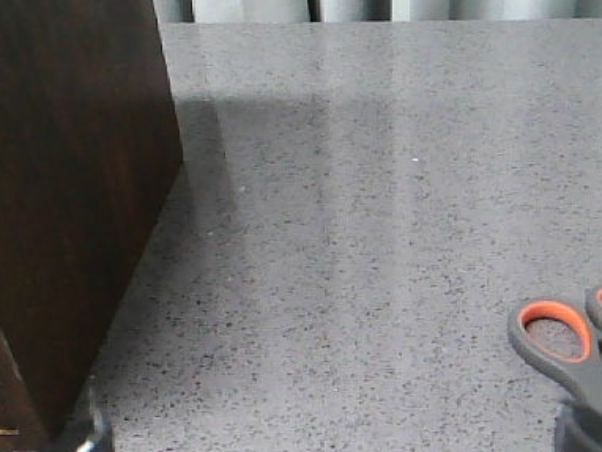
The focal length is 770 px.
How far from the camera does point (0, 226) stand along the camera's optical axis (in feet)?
0.97

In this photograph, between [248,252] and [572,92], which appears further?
[572,92]

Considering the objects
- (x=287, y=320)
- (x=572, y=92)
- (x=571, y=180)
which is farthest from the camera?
(x=572, y=92)

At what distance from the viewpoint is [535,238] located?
0.44 metres

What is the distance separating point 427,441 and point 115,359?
0.521 ft

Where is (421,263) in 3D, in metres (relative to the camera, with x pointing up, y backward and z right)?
(-0.021, -0.429, 0.068)

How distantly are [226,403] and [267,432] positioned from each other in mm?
26

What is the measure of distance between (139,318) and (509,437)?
0.648 feet

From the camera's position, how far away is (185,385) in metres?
0.37

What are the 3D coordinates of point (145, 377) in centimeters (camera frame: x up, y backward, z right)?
(-7.3, -37.4, -7.5)

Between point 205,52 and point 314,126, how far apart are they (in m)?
0.17

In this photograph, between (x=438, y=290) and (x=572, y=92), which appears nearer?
(x=438, y=290)

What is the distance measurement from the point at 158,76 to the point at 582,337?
29.1 cm

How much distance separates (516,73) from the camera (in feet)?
2.00

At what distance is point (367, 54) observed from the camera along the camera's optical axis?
65.7 cm

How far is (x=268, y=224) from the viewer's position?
0.47m

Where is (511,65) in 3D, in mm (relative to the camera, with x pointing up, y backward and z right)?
(129, -622, 170)

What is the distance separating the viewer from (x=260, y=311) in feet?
1.33

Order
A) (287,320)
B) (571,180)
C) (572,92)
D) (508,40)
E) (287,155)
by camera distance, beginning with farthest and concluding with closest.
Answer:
(508,40), (572,92), (287,155), (571,180), (287,320)

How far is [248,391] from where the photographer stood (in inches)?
14.24

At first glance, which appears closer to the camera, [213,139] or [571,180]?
[571,180]

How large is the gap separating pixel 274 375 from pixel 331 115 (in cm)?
26.1

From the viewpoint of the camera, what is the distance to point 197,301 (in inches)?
16.38
